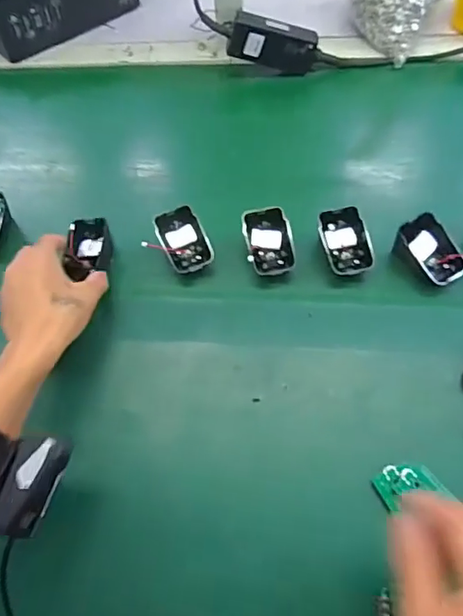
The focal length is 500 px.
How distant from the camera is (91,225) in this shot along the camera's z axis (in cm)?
51.9

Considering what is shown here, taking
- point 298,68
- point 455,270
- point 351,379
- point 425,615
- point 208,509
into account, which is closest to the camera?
point 425,615

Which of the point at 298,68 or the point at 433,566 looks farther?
the point at 298,68

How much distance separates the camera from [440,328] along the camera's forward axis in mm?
483

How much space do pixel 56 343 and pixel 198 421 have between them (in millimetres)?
136

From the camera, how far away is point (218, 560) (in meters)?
0.397

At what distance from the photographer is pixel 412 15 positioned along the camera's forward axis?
66.6cm

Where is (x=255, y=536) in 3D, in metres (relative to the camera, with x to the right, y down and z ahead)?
(0.019, 0.179, 0.405)

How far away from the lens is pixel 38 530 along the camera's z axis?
1.164 ft

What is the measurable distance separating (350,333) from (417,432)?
0.337 feet

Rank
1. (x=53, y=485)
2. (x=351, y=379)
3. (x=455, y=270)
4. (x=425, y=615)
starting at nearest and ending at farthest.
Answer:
(x=425, y=615) < (x=53, y=485) < (x=351, y=379) < (x=455, y=270)

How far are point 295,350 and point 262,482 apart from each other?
0.386ft

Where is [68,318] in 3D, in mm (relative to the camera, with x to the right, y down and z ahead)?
(-135, 8, 410)

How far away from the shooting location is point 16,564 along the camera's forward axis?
0.343 m

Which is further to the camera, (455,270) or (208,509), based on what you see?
(455,270)

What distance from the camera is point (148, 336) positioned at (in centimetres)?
47.8

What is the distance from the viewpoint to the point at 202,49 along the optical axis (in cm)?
71.7

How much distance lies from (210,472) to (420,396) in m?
0.191

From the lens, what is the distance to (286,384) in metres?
0.450

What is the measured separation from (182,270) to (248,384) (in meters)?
0.134

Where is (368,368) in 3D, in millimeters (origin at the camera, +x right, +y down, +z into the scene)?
(121, 54, 457)

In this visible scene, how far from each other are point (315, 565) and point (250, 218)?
0.315 metres

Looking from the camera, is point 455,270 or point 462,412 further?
point 455,270
